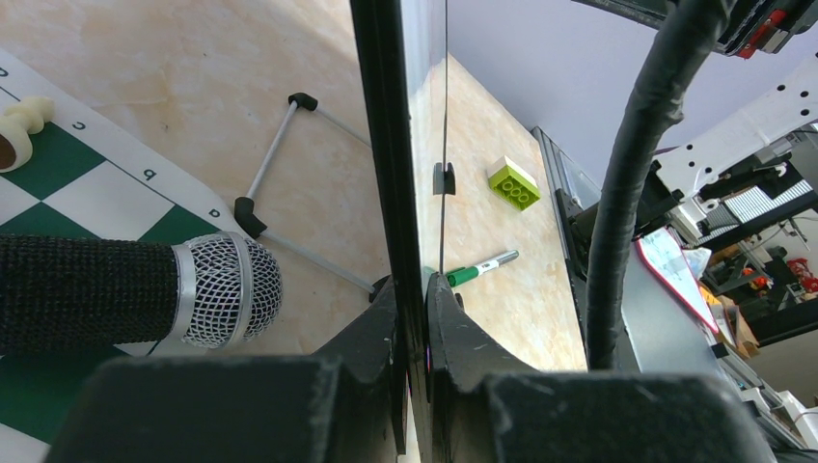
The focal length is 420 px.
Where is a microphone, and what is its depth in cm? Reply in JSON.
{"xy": [92, 291], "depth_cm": 13.8}
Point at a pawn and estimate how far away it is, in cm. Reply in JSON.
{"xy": [29, 113], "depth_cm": 18.1}
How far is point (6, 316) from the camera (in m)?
0.124
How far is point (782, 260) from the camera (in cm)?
429.6
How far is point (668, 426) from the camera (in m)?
0.031
